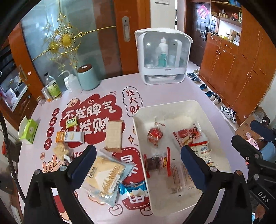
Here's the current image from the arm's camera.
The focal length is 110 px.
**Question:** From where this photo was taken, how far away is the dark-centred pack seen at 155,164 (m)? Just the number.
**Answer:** 0.277

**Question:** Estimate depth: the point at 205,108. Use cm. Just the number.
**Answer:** 42.2

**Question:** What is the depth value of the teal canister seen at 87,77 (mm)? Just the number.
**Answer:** 486

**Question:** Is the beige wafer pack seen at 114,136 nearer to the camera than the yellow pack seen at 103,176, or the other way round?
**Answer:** yellow pack

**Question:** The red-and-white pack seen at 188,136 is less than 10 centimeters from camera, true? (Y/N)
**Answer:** N

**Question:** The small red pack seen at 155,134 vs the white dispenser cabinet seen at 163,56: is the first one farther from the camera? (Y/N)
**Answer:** N

